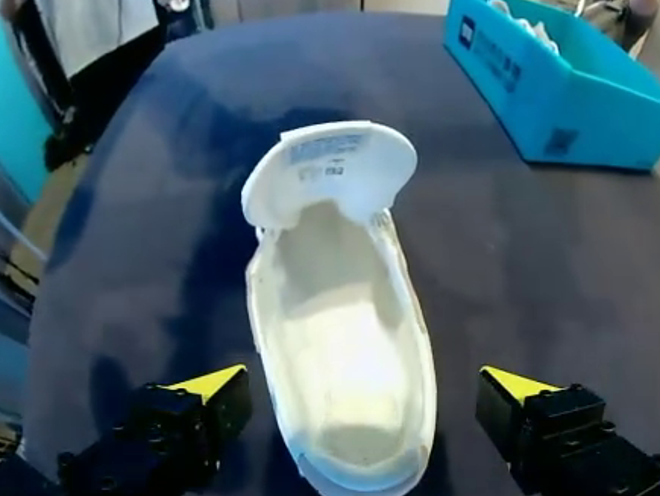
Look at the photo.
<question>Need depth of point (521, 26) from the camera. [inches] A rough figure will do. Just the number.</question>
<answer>11</answer>
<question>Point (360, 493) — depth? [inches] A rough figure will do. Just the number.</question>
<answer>4</answer>
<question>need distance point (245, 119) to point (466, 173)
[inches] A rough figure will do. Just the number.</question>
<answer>12</answer>
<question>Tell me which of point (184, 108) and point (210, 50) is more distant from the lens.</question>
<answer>point (210, 50)</answer>
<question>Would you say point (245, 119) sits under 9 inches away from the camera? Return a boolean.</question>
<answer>False</answer>
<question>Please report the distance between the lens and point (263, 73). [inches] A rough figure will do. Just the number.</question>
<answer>19</answer>
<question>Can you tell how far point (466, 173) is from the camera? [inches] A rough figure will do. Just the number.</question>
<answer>13</answer>
